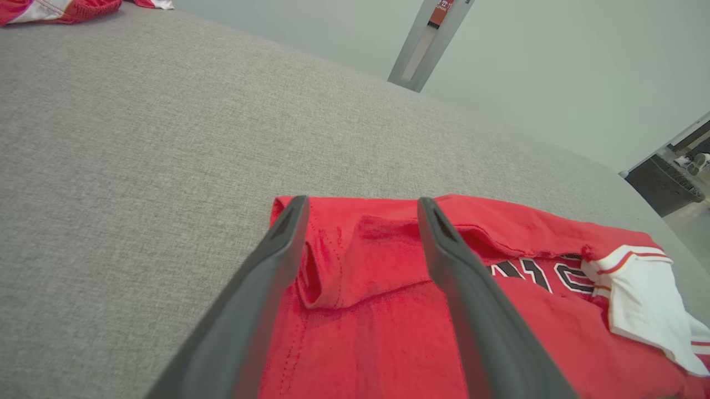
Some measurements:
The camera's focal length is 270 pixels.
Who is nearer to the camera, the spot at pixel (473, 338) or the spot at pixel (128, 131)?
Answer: spot at pixel (473, 338)
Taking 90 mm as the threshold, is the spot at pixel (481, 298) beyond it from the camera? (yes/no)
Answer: no
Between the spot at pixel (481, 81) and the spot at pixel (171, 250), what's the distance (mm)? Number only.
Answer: 764
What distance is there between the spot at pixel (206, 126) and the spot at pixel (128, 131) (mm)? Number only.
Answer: 49
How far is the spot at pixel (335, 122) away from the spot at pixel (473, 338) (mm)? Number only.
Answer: 229
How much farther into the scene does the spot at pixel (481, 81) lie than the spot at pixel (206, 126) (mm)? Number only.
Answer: 489
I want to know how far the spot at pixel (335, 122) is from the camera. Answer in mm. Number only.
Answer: 262
